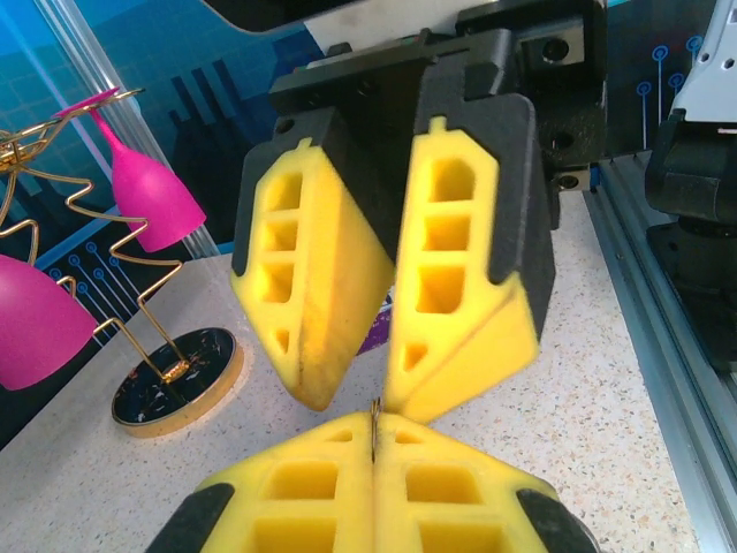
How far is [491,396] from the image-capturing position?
1.213 ft

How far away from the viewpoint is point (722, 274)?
0.353 meters

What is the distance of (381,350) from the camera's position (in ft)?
1.522

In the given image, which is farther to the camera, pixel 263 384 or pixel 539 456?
pixel 263 384

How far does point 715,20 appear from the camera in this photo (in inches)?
11.51

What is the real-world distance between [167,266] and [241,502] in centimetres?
85.2

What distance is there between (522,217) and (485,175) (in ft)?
0.039

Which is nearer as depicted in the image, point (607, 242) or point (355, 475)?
point (355, 475)

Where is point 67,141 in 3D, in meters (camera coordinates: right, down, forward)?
(-0.470, -0.210, 0.693)

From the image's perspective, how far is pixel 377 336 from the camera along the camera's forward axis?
472 mm

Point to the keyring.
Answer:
(374, 413)

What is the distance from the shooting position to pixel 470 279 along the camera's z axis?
8.8 cm

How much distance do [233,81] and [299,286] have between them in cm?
70.4

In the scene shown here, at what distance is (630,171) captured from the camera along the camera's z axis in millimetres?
595

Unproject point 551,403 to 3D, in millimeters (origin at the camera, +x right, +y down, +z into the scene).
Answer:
(141, 99, 346)

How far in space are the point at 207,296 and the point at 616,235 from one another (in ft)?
1.885

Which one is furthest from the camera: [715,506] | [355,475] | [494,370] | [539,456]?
[539,456]

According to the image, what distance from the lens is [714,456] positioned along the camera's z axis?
27.8cm
